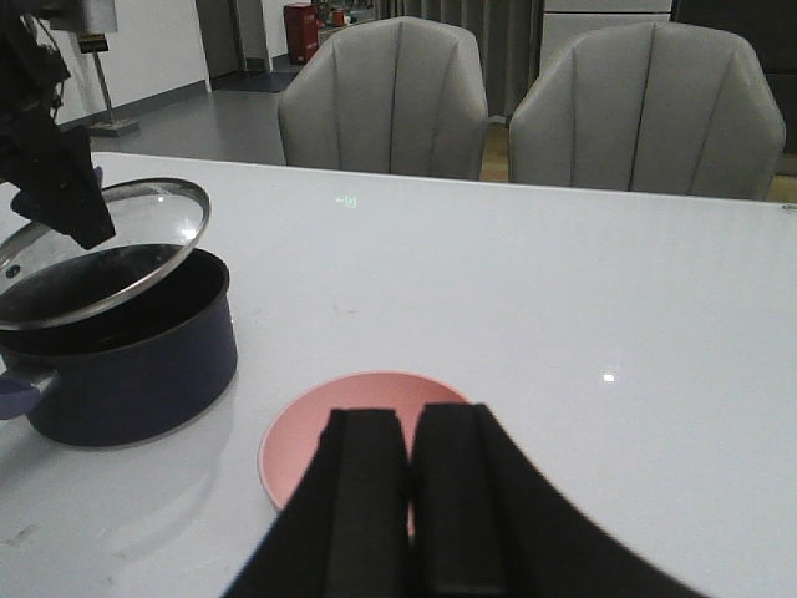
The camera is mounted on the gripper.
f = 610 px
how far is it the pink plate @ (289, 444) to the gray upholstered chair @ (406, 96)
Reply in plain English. Roughly 113.2 centimeters in a straight line.
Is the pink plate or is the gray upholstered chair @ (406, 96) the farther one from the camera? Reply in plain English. The gray upholstered chair.
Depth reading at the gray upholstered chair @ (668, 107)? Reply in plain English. Depth: 117.2 centimeters.
